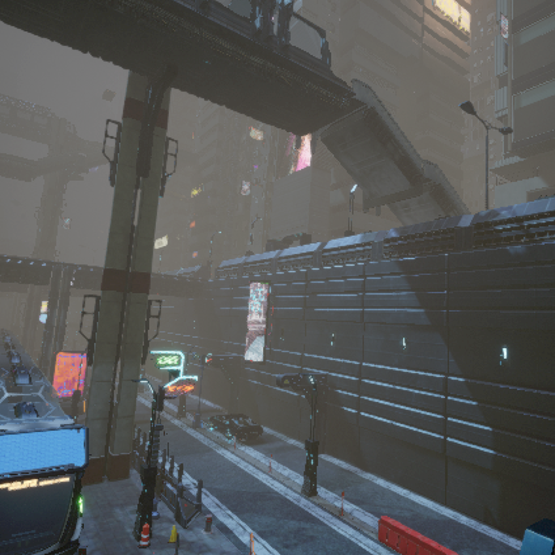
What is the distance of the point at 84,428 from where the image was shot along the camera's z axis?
13230mm

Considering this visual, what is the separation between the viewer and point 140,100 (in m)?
23.0

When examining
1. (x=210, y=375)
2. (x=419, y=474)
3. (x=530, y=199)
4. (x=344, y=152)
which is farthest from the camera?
(x=210, y=375)

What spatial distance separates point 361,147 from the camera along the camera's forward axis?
2651 cm

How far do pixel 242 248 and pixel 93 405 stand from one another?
5138cm

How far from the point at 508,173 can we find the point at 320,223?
71.1 ft

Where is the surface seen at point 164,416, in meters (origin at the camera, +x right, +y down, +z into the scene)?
(-8.81, 11.11, 35.07)

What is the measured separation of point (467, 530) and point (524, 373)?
22.5ft

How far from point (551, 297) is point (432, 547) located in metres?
10.3

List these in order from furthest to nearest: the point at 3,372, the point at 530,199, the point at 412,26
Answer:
the point at 412,26 > the point at 530,199 > the point at 3,372

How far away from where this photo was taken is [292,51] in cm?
2143

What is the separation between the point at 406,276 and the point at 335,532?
12473mm

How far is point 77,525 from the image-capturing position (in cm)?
1277

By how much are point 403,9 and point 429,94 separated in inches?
477

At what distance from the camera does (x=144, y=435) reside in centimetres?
2544

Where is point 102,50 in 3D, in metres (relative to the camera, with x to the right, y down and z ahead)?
(-8.02, -10.66, 20.47)

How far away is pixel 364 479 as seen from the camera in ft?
72.6

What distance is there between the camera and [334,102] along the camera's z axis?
23.2 m

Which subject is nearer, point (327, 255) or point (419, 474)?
point (419, 474)

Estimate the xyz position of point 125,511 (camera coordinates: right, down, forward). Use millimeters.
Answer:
(-6134, 9600, 18306)

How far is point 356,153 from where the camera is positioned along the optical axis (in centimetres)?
2724

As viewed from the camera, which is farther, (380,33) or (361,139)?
(380,33)

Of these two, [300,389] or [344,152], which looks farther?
[344,152]
